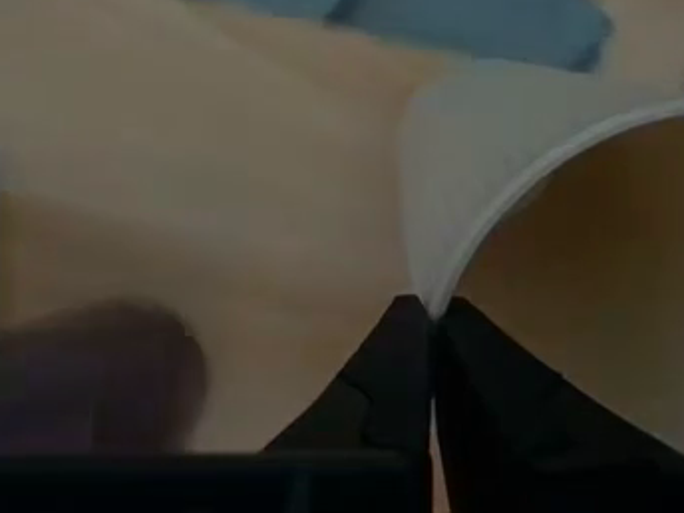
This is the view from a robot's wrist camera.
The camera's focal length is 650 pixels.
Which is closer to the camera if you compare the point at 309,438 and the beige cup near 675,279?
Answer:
the point at 309,438
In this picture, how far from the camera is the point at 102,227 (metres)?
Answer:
around 0.244m
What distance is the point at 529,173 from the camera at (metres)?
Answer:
around 0.091m
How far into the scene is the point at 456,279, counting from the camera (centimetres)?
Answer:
around 9.6cm
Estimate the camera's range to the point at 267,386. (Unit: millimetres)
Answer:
around 254mm
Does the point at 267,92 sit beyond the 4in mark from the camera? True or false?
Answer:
true
